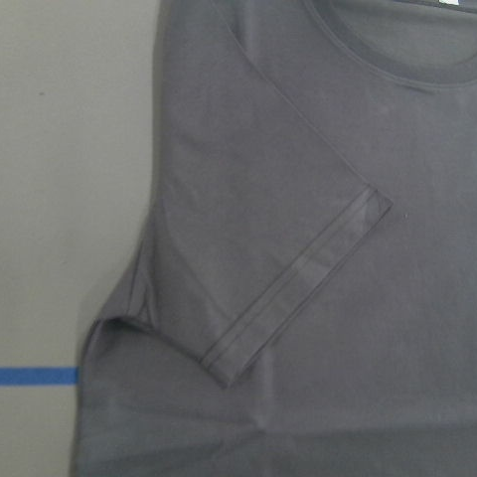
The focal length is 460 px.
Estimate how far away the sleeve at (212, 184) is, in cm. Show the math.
Real span ~ 19.0 cm
Endpoints: (107, 304), (287, 99)
Apparent span = sqrt((287 - 107)**2 + (304 - 99)**2) = 273 px
Depth = focal length * real span / apparent span = 460 * 19.0 / 273 = 32.0 cm
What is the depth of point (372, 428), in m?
0.29
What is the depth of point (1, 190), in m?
0.28
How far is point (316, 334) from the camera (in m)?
0.30
